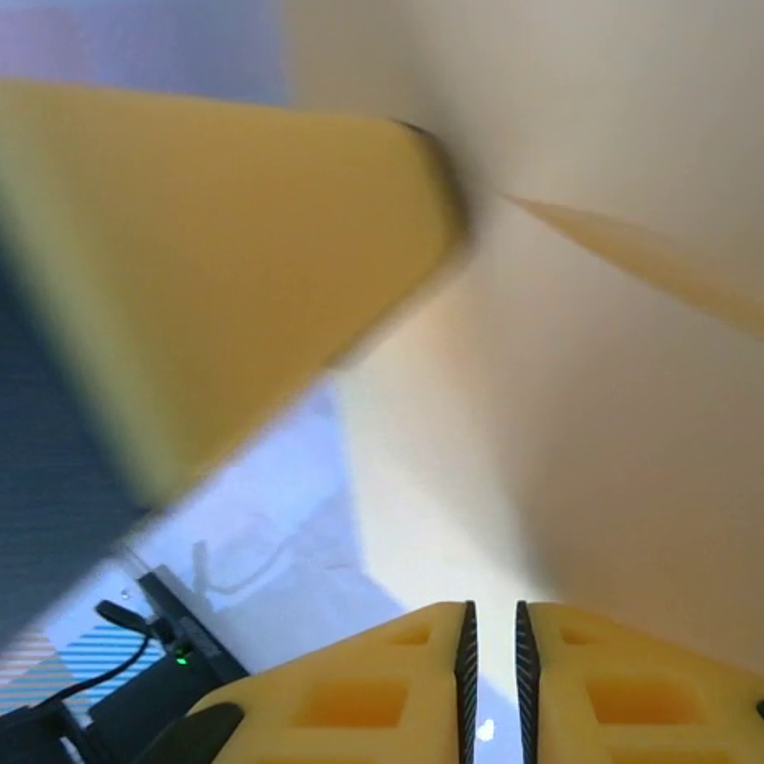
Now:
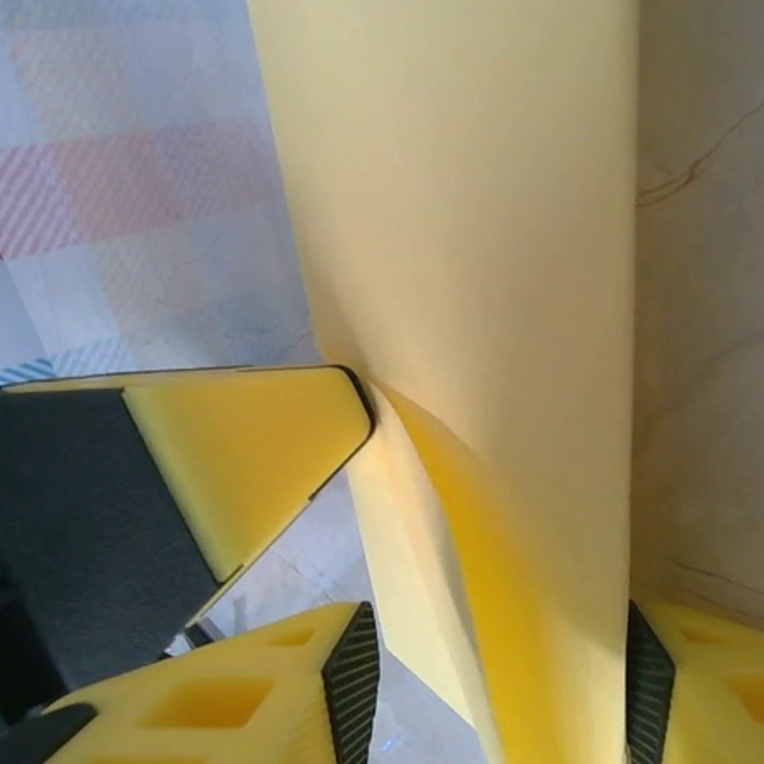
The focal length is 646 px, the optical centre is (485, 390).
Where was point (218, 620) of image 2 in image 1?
[178, 573]
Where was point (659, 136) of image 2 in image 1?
out of view
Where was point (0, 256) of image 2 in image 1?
out of view
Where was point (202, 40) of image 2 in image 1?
out of view
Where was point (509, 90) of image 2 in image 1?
out of view
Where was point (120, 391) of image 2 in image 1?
moved
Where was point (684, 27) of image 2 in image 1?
out of view
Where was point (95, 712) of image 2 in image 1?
on the gripper
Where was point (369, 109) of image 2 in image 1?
out of view
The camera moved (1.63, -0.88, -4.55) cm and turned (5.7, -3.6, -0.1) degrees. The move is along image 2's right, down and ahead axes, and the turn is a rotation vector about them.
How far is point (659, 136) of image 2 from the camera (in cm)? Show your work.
In image 1: out of view, so can't triangulate
Depth: about 6.7 cm
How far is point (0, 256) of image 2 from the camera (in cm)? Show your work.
In image 1: out of view, so can't triangulate
Depth: about 51.0 cm
